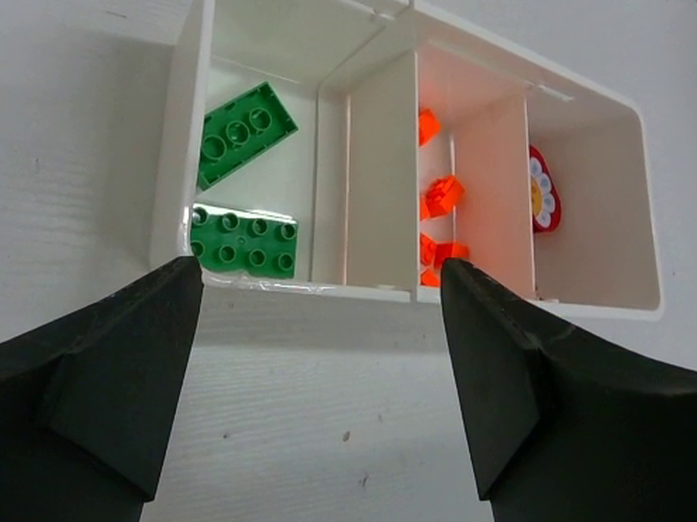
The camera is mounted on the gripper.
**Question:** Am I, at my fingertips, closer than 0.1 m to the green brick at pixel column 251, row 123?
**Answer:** No

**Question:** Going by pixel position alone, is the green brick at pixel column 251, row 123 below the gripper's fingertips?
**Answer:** No

